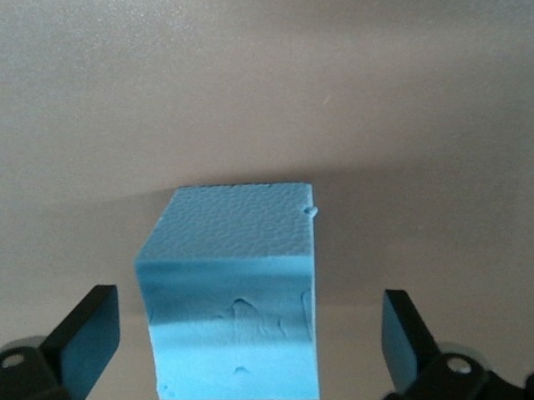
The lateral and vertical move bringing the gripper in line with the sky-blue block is 0.6 centimetres to the left and 2.9 centimetres up.
